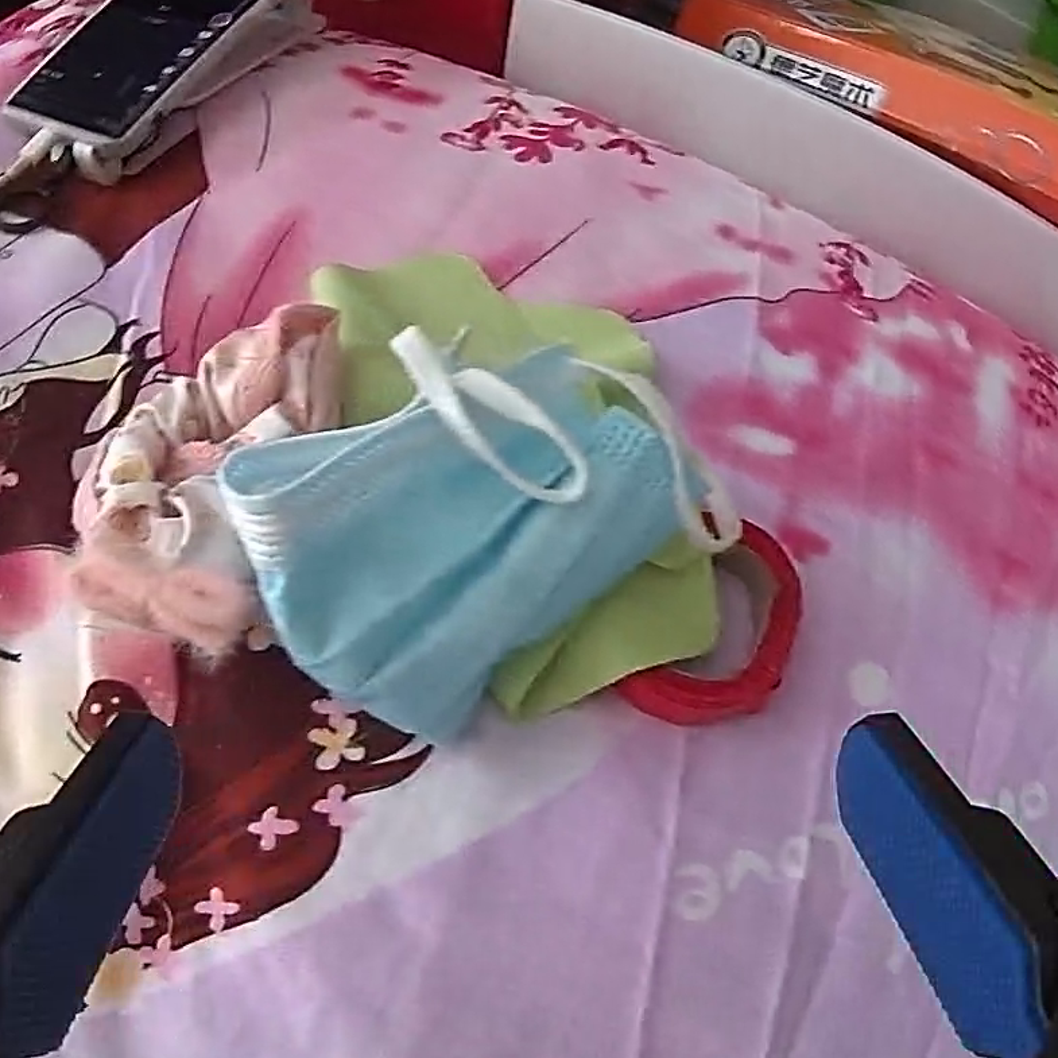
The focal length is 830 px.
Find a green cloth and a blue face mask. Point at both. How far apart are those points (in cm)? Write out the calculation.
Green cloth: at (659, 612), depth ≈ 19.8 cm
Blue face mask: at (413, 545), depth ≈ 16.5 cm
Offset across the image ≈ 5.9 cm
Depth offset = 19.8 − 16.5 = 3.3 cm
Straight-line distance = √(offset across the image² + depth offset²) = √(5.9² + 3.3²) = 6.8 cm
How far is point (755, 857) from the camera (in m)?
0.18
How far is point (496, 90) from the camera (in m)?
0.34
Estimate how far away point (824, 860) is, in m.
0.19
